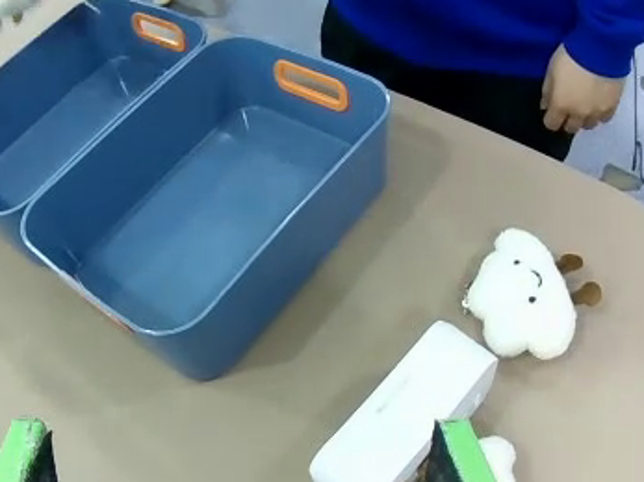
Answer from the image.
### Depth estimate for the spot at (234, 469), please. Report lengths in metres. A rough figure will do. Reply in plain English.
Roughly 0.46 m.

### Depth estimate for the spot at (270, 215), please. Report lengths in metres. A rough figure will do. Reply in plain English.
Roughly 0.58 m.

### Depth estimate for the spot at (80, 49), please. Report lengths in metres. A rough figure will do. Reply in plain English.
Roughly 0.71 m.

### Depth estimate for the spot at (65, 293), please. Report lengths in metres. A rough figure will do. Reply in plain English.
Roughly 0.57 m.

